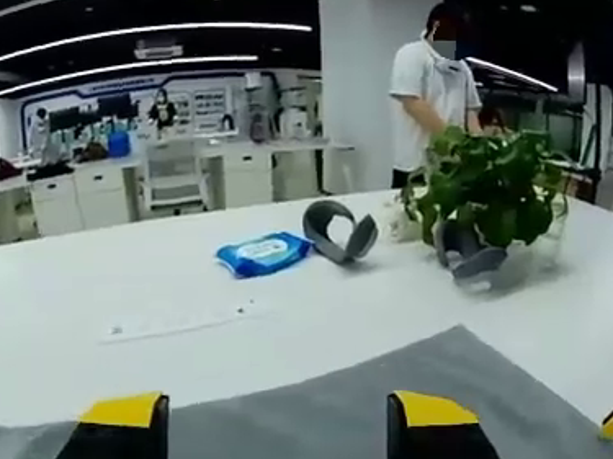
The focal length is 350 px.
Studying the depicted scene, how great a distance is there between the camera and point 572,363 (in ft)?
1.159

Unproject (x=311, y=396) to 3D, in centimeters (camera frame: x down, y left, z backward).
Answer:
(18.4, -0.7, -35.3)

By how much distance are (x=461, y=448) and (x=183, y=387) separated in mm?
366

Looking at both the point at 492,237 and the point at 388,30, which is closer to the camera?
the point at 492,237

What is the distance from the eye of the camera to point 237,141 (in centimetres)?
325.9

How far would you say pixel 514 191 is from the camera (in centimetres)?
58.2

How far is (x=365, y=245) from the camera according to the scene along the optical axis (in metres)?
0.662

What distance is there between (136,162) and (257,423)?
8.755ft

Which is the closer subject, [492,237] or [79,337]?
[79,337]

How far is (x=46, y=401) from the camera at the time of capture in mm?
295

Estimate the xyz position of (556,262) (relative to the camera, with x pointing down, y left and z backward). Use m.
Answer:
(0.073, -0.604, -0.672)

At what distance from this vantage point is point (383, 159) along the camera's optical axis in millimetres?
3116

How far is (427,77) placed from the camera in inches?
57.49

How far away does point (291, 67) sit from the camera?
5.983 meters

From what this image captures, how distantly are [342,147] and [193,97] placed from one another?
379.0 centimetres

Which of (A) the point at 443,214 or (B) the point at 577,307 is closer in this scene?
(B) the point at 577,307

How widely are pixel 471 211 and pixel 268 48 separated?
20.164 ft

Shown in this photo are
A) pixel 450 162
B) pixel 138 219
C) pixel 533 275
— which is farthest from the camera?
pixel 138 219

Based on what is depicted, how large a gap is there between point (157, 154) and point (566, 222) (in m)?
2.695

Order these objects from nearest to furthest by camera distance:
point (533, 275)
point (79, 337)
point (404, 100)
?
point (79, 337)
point (533, 275)
point (404, 100)

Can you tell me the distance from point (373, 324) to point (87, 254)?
688 millimetres

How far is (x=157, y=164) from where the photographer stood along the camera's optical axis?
8.361 ft

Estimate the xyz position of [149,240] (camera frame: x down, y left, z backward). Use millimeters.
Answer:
(27, 397, -815)
